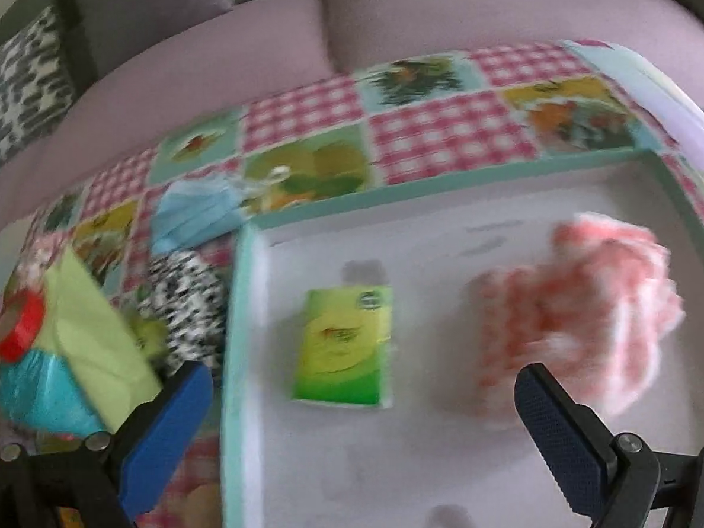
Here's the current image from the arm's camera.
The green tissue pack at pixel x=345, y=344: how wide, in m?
It's about 0.046 m across.
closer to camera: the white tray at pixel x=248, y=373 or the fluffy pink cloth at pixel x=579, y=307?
The fluffy pink cloth sits closer.
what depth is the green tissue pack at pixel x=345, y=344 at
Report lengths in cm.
About 18.0 cm.
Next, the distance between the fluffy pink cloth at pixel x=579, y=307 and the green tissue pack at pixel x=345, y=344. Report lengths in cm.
Best guess: 11.4 cm.
